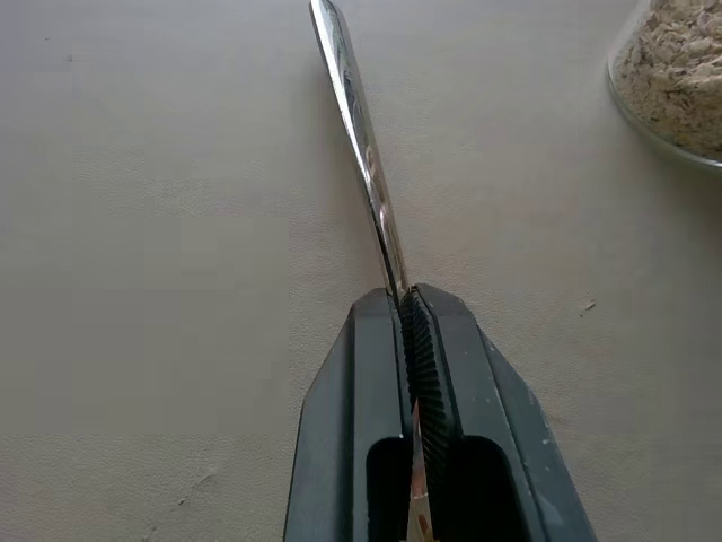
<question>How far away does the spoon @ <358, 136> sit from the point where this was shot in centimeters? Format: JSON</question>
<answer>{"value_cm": 13}</answer>
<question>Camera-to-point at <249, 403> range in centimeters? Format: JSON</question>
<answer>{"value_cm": 11}</answer>
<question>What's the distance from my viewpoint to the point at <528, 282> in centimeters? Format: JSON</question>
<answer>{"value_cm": 12}</answer>
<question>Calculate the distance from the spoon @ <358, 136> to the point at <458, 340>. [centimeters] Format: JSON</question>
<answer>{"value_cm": 7}</answer>
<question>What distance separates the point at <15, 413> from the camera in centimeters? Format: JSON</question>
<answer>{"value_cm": 11}</answer>
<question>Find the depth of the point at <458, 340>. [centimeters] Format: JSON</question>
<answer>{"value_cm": 7}</answer>
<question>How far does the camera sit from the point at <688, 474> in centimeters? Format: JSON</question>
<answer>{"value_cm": 10}</answer>
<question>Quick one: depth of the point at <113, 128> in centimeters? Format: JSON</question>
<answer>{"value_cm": 14}</answer>
